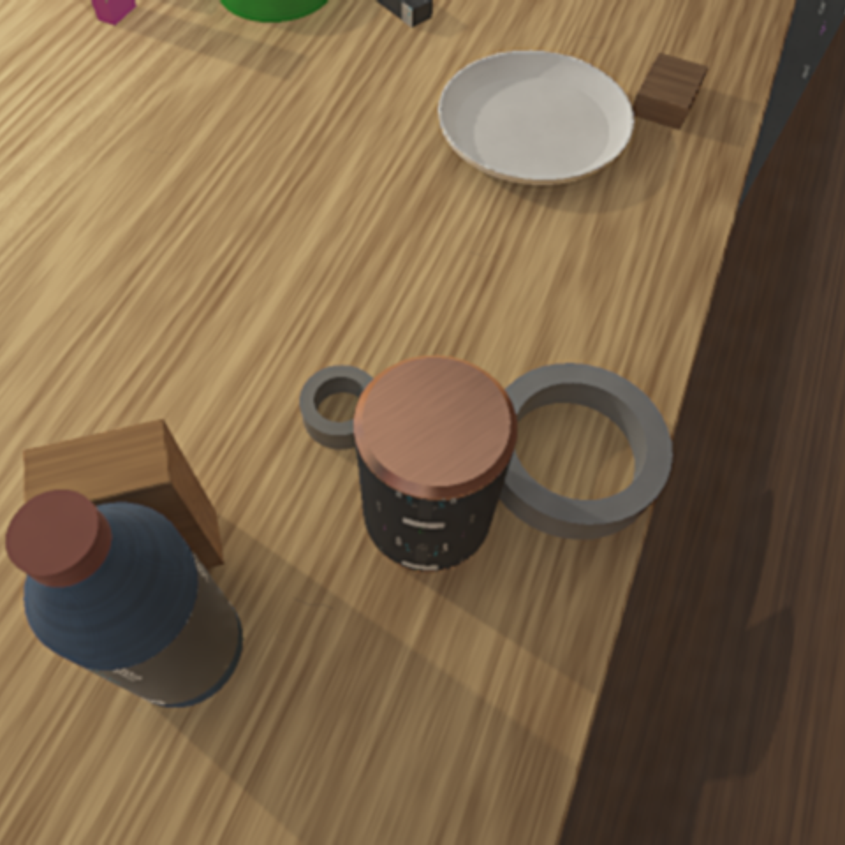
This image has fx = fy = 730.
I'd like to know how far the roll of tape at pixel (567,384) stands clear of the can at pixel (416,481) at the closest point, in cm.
0.5 cm
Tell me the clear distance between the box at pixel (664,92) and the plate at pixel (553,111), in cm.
0.6 cm
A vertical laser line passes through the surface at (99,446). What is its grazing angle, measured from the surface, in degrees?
90 degrees
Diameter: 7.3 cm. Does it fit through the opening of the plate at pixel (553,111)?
Yep
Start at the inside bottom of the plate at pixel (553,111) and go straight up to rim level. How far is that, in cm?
1.4 cm
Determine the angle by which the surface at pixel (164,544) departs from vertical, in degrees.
29 degrees
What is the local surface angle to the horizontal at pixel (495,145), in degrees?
0 degrees
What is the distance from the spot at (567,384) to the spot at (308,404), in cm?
15.5 cm
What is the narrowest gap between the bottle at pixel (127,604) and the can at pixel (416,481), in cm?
8.2 cm
